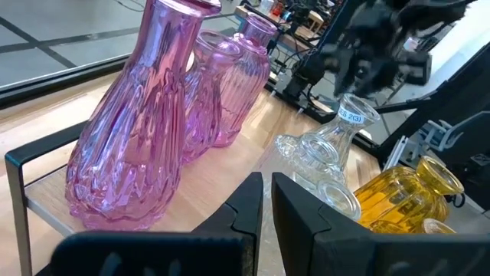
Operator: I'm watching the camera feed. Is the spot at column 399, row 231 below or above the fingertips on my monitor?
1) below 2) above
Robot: 1
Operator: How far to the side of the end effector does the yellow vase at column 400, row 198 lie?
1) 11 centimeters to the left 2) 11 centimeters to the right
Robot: 2
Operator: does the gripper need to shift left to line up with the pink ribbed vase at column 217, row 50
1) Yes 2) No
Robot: 1
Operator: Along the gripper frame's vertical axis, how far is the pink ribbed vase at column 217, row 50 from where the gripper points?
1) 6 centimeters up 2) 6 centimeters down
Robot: 1
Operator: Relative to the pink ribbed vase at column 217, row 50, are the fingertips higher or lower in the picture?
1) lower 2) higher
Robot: 1
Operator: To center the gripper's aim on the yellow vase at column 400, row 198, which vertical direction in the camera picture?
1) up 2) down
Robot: 2
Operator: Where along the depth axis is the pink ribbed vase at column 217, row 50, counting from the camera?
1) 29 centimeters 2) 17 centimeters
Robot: 2
